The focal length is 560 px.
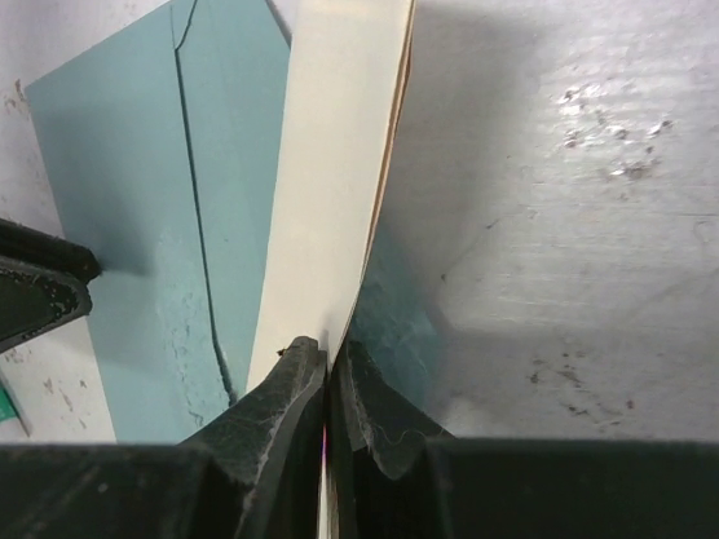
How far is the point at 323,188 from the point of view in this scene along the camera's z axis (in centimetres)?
13.3

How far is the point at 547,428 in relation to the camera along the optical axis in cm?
13.8

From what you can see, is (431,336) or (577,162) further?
(431,336)

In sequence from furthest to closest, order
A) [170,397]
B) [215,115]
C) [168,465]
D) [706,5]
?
[170,397], [215,115], [706,5], [168,465]

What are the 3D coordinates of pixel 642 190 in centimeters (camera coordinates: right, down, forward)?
(5.8, -1.6, 11.7)

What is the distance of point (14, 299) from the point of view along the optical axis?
17.7cm

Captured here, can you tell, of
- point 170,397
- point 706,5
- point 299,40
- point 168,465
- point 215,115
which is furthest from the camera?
point 170,397

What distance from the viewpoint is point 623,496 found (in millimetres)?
32

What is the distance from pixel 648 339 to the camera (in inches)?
4.80

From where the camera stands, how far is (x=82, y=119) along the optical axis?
212 millimetres

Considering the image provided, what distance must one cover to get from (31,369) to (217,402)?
0.458 ft

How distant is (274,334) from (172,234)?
62 mm

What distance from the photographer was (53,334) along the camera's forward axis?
0.26 m

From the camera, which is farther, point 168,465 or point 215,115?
point 215,115

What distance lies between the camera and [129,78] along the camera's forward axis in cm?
19.3

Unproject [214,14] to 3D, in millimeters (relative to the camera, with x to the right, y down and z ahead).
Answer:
(-44, -76, 168)

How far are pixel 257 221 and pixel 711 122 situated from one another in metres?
0.12

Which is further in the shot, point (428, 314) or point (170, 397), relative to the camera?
point (170, 397)

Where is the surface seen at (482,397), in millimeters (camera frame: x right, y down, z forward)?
(32, 33, 146)

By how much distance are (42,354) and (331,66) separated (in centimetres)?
22.6

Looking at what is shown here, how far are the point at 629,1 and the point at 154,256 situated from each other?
166mm

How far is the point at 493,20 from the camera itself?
4.97 inches

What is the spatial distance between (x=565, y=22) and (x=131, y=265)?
170 mm
